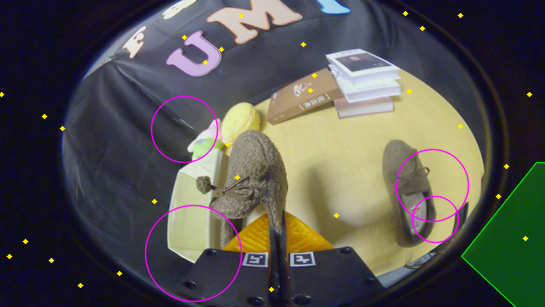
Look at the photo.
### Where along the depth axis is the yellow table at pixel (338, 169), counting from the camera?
Roughly 29.8 cm from the viewpoint.

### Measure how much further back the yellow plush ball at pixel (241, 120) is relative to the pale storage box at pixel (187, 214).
By about 15.0 cm.

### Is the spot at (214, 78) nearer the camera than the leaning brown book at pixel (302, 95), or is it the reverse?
It looks like the leaning brown book at pixel (302, 95) is nearer.

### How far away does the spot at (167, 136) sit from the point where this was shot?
I'd say 75.9 cm.

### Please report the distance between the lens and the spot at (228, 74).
Its depth is about 66.8 cm.

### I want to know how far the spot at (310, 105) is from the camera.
The spot at (310, 105) sits about 40.1 cm away.

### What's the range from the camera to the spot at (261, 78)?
The camera is 70.1 cm from the spot at (261, 78).

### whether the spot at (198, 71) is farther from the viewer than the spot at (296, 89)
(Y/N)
Y

